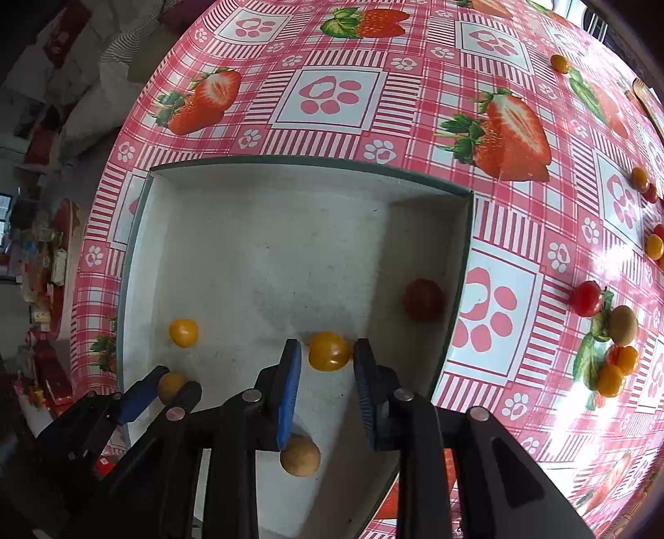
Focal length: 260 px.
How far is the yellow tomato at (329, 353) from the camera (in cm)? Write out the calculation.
Real size ~ 2.0 cm
Opposite edges: (329, 331), (329, 372)
Apparent size = 372 - 331 = 41 px
Depth = focal length * real size / apparent size = 260 * 2.0 / 41 = 12.7 cm
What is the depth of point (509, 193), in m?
0.115
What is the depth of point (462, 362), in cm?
12.0
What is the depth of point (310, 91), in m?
0.153
